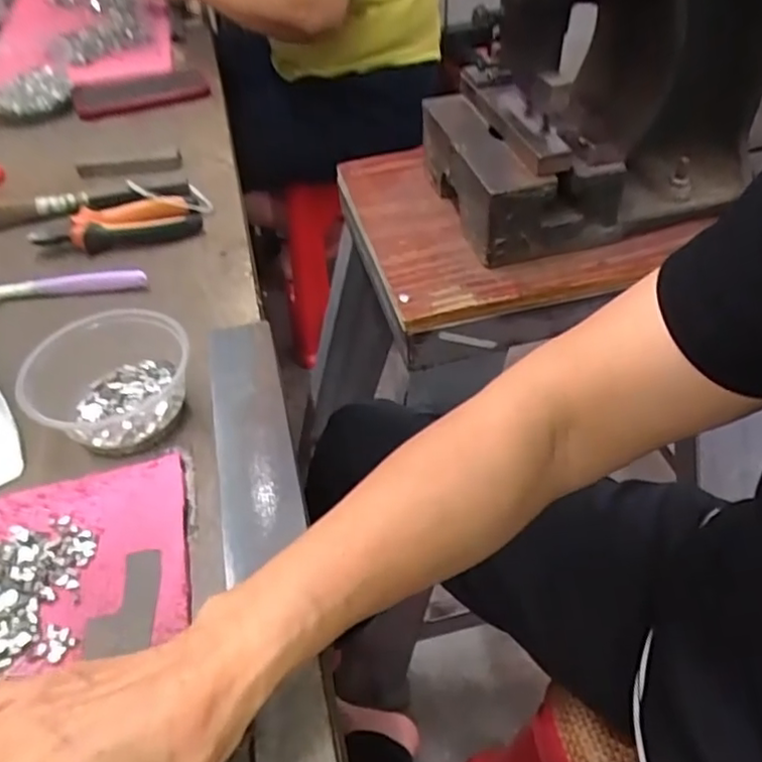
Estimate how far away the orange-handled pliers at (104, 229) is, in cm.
60.5
